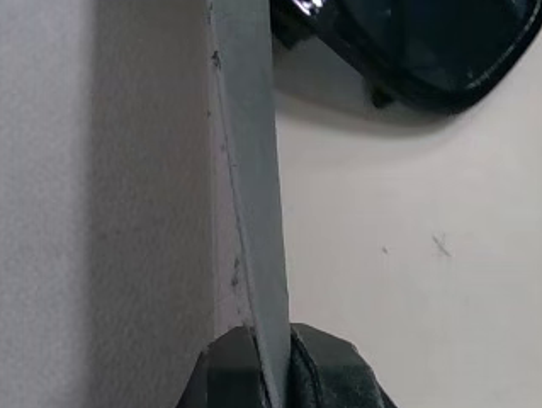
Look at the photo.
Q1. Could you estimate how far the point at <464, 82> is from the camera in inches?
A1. 5.9

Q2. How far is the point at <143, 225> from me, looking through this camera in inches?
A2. 4.6

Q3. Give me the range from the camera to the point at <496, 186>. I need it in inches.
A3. 5.8

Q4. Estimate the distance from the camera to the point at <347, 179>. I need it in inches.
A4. 5.4

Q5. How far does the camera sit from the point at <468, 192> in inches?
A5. 5.8

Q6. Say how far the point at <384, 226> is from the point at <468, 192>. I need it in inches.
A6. 0.8

